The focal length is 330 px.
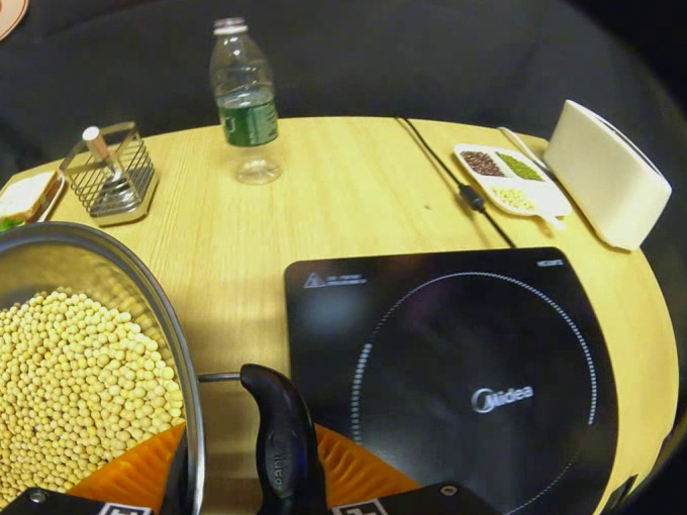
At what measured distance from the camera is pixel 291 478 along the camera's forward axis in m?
0.084

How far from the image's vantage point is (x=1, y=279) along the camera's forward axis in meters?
0.126

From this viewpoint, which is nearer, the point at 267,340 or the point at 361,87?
the point at 267,340

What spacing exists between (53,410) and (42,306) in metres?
0.089

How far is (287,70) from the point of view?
0.388 m

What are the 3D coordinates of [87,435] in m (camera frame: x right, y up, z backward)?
(-0.132, -0.113, -0.108)

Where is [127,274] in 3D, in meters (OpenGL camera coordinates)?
(-0.102, -0.008, -0.128)

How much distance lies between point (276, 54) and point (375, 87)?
0.511 feet

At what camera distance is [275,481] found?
0.274 ft

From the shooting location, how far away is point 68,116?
328mm

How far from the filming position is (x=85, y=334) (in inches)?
5.82

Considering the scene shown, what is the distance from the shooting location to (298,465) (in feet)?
0.289

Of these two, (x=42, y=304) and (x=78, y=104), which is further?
(x=78, y=104)

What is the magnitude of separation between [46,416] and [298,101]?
0.517 meters

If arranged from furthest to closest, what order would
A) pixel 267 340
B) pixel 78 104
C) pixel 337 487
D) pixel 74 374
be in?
pixel 78 104
pixel 267 340
pixel 74 374
pixel 337 487

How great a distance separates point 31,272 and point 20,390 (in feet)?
0.312

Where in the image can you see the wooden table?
[246,227]

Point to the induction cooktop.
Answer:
(447, 389)

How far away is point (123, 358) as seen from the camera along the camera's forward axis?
14.5 centimetres
